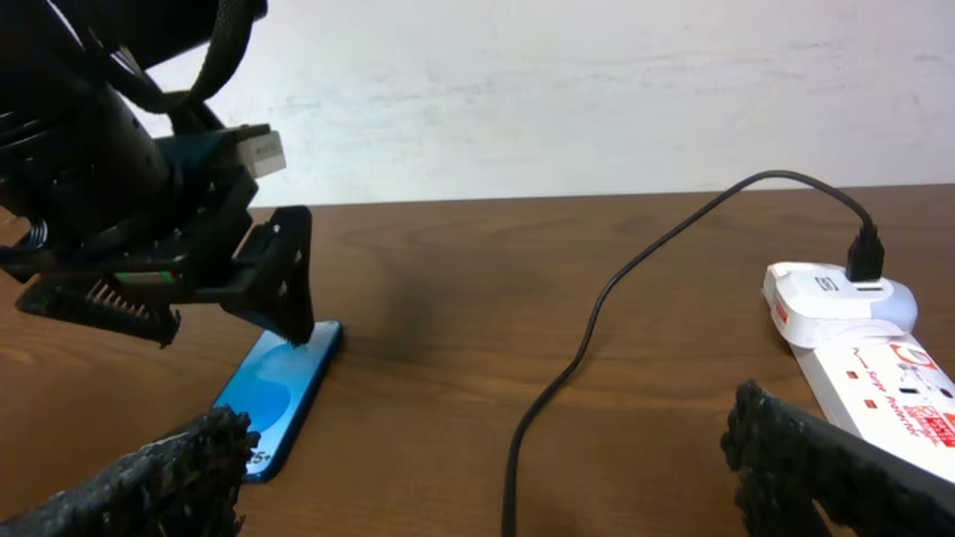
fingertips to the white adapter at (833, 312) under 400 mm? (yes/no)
yes
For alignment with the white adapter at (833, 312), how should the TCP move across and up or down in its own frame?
Right by 21.2 cm, down by 7.2 cm.
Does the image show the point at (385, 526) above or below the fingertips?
Below.
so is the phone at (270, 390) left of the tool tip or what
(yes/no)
yes
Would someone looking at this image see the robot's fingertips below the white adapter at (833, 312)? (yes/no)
Yes.
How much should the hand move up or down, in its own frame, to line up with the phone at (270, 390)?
Down by 16.3 cm.
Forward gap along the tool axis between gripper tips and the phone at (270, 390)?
Approximately 21.7 cm.
